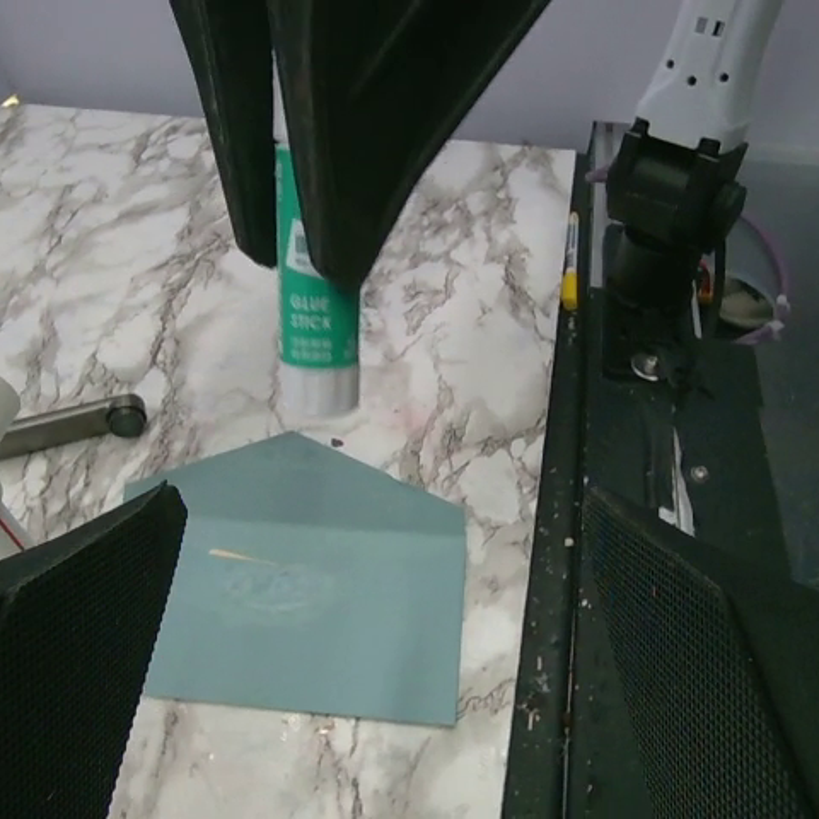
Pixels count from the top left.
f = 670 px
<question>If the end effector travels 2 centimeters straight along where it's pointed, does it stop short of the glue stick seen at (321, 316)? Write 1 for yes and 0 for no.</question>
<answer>1</answer>
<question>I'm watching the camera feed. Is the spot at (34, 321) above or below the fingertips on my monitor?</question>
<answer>Above.</answer>
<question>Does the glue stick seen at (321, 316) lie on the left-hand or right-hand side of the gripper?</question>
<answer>Left.</answer>
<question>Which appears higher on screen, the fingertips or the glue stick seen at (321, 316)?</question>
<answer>The glue stick seen at (321, 316).</answer>
